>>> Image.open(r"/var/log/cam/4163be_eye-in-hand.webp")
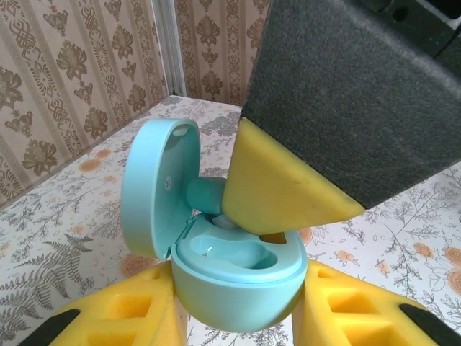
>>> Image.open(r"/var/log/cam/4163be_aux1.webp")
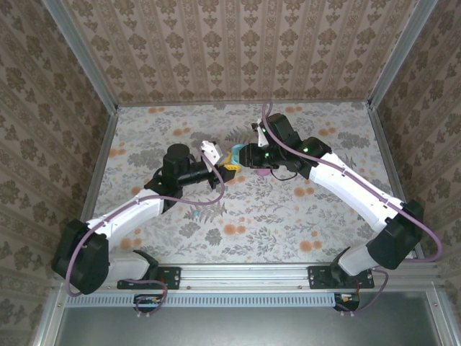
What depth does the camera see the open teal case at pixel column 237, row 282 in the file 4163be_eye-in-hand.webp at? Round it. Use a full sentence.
The camera sees the open teal case at pixel column 237, row 282 in the file 4163be_eye-in-hand.webp at a depth of 0.06 m.

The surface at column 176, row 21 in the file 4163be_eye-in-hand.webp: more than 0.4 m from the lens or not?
yep

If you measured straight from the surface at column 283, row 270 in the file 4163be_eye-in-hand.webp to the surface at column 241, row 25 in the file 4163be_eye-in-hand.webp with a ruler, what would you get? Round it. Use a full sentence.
The 3D distance between the surface at column 283, row 270 in the file 4163be_eye-in-hand.webp and the surface at column 241, row 25 in the file 4163be_eye-in-hand.webp comes to 0.71 m.

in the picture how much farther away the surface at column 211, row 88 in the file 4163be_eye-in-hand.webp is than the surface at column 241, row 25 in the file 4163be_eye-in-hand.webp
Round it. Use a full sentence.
The distance from the camera to the surface at column 211, row 88 in the file 4163be_eye-in-hand.webp exceeds that to the surface at column 241, row 25 in the file 4163be_eye-in-hand.webp by 0.14 m.

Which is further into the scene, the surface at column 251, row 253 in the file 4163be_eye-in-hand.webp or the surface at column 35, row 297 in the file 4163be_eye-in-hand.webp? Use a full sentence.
Comparing how far the surface at column 251, row 253 in the file 4163be_eye-in-hand.webp and the surface at column 35, row 297 in the file 4163be_eye-in-hand.webp are from the camera, the farther is the surface at column 35, row 297 in the file 4163be_eye-in-hand.webp.

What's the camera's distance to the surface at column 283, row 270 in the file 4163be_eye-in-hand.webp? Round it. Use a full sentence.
The surface at column 283, row 270 in the file 4163be_eye-in-hand.webp is at a depth of 0.07 m.

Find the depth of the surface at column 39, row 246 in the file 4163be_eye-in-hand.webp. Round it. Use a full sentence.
The estimated depth of the surface at column 39, row 246 in the file 4163be_eye-in-hand.webp from the camera is 0.39 m.

